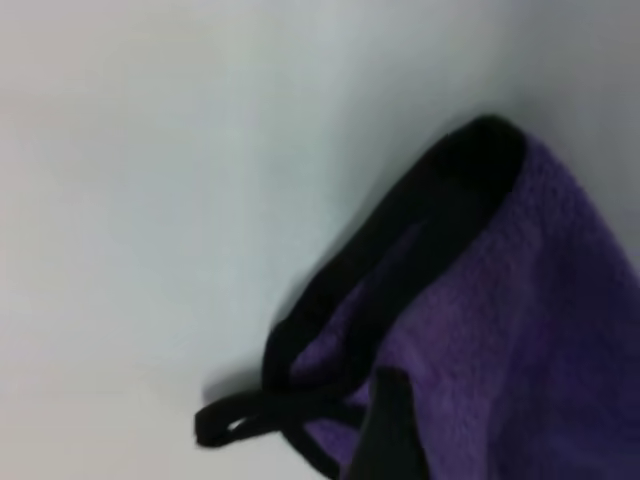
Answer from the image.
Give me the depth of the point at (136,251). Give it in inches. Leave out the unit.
6.5

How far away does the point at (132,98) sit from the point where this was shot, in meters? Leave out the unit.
0.150

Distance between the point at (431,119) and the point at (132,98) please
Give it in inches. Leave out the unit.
2.9

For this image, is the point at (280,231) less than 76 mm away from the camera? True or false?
false

